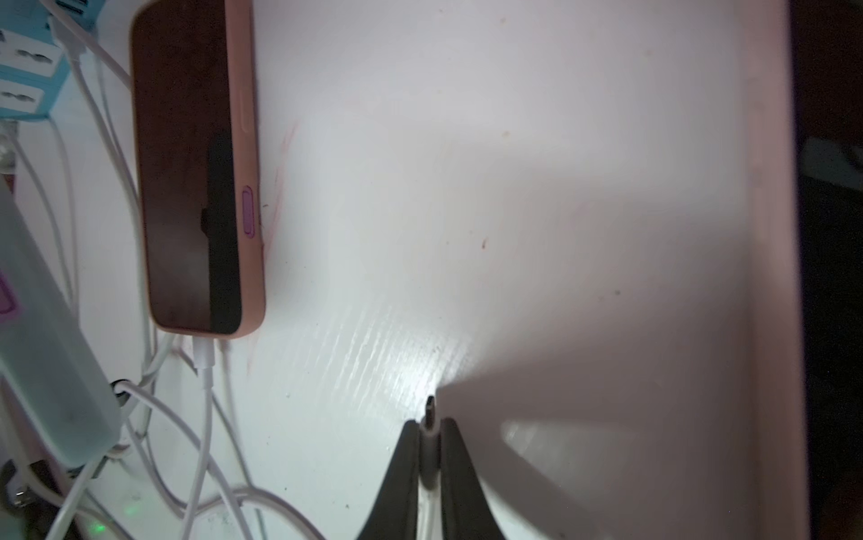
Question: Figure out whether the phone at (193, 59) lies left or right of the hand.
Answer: To bring the tool in line with the phone at (193, 59), nudge it left.

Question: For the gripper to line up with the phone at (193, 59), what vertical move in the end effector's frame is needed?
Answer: According to the wrist camera, the phone at (193, 59) sits relative to the claw's center line at 10.5 centimetres up.

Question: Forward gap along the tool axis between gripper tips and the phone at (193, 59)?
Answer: The remaining forward travel before the fingers are even with the phone at (193, 59) is 9.6 centimetres.

